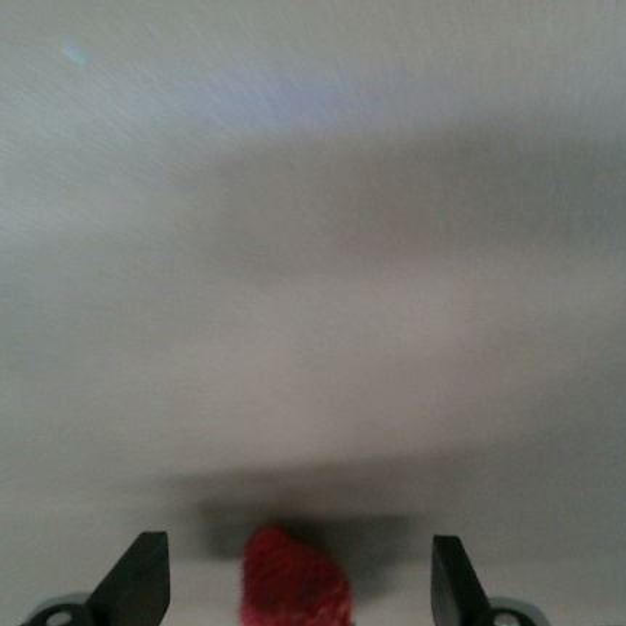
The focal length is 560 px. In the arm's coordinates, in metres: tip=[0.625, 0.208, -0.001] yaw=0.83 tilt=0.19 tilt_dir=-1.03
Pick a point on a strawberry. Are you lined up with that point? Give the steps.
Strawberry: at (297, 609)
Spot straight below the gripper: (303, 555)
Gap right in the picture ≈ 0.001 m
Gap up in the picture ≈ 0.002 m
Picture right, in the arm's axes = (cos(yaw), sin(yaw)) = (cos(0.83), sin(0.83)) = (0.675, 0.738)
Picture up, in the arm's axes = (-sin(yaw), cos(yaw)) = (-0.738, 0.675)
Move = gap right × picture right + gap up × picture up = 0.001 × (0.675, 0.738) + 0.002 × (-0.738, 0.675) = (-0.001, 0.002) m
New position = tip + move = (0.625, 0.208) + (-0.001, 0.002) = (0.624, 0.210) m
Distance to move = √((-0.001)² + 0.002²) = 0.002 m
Lined up (within 0.02 m)? 0.002 < 0.02, so yes
